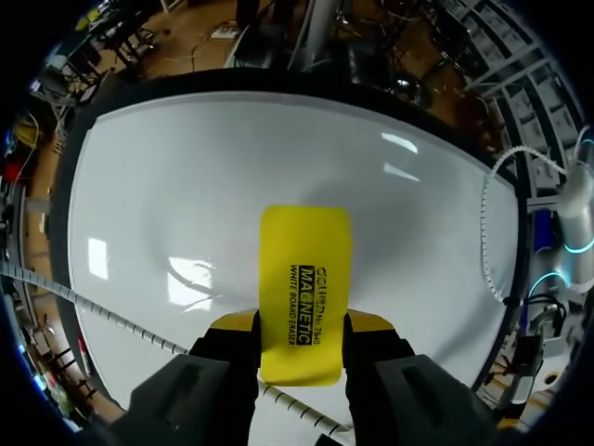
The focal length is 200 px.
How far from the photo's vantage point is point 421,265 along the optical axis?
0.197m

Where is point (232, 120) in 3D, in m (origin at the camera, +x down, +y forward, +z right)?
(-0.113, 0.176, -0.073)

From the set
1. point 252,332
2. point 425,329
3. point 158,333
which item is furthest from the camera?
point 425,329

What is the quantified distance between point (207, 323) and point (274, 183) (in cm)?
15.9

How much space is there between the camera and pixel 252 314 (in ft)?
0.288

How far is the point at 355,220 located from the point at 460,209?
17.4cm

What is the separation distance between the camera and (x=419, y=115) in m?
0.203

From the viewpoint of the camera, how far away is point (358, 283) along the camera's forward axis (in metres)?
0.187

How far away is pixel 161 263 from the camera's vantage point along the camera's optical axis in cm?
16.4

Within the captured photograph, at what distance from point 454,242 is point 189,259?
31.8 centimetres

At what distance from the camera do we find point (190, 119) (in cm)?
17.0

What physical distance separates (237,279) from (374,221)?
0.147m

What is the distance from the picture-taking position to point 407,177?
0.197 metres

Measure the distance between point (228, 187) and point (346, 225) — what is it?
12.8 cm

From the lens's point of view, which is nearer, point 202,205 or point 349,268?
point 349,268

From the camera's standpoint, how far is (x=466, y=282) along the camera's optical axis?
208mm

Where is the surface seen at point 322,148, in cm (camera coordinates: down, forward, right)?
(-8.0, 18.6, 2.1)

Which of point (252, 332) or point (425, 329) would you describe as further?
point (425, 329)

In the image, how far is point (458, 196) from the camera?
0.208 meters

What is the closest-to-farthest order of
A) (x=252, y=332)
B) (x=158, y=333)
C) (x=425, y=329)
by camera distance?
(x=252, y=332)
(x=158, y=333)
(x=425, y=329)

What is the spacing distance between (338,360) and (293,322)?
3.4cm

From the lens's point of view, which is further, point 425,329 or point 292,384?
point 425,329

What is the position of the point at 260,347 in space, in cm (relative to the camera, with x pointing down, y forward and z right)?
(5.9, 8.2, -2.0)
